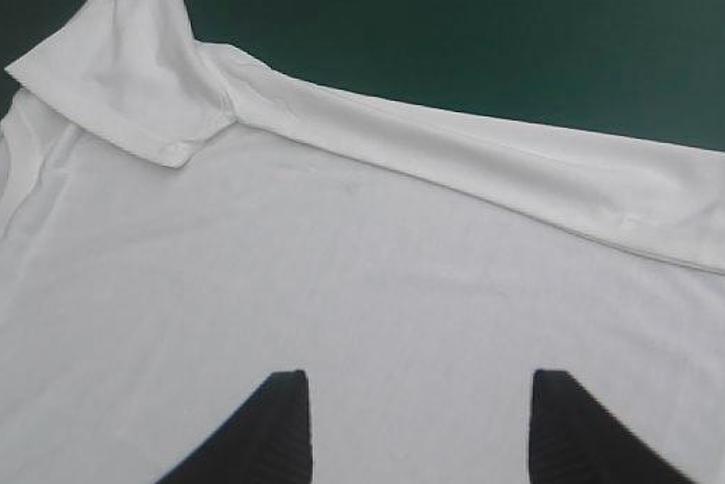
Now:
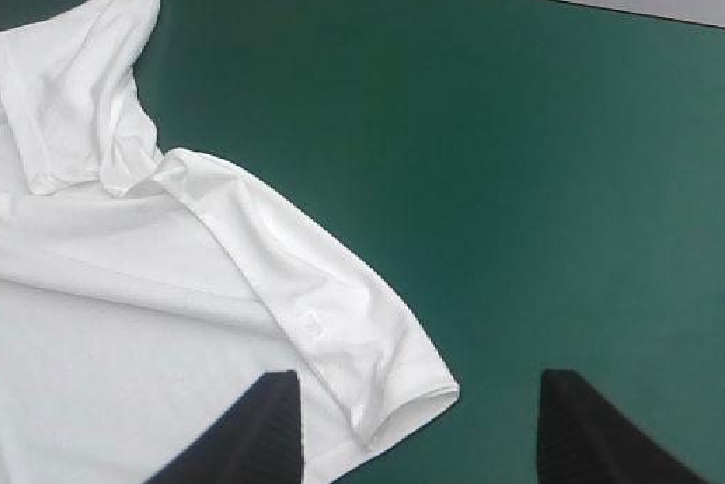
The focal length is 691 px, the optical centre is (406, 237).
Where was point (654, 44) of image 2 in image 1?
out of view
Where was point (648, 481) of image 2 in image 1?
on the gripper
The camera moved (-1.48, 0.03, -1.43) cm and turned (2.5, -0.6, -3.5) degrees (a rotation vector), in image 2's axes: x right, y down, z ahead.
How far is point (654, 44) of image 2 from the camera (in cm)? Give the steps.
Same point in image 1: out of view, so can't triangulate
Estimated depth ≈ 52.4 cm
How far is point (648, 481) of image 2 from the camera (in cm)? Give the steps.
Same point in image 1: it moves with the camera, so can't triangulate
Estimated depth ≈ 8.2 cm
